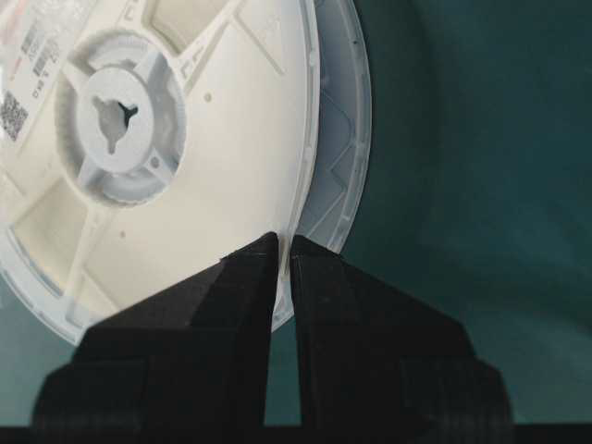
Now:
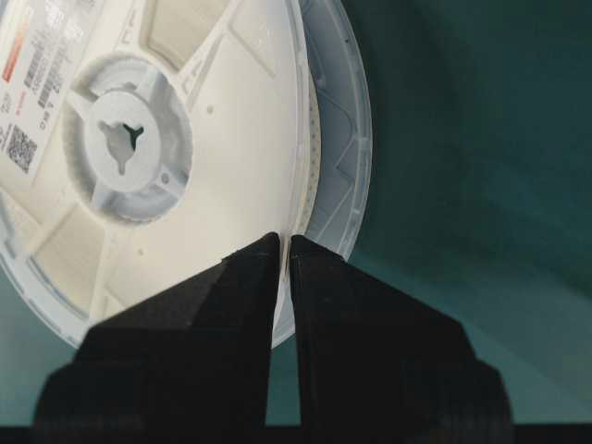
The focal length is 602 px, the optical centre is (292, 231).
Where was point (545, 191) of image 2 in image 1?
out of view
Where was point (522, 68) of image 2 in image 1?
out of view
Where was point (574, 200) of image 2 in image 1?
out of view
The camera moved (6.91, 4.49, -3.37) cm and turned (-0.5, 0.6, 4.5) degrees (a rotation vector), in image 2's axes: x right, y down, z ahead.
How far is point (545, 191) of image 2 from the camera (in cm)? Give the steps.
Same point in image 1: out of view, so can't triangulate
Depth by eye ≈ 15.7 cm
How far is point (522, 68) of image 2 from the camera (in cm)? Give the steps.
Same point in image 1: out of view, so can't triangulate
Depth by eye ≈ 15.3 cm
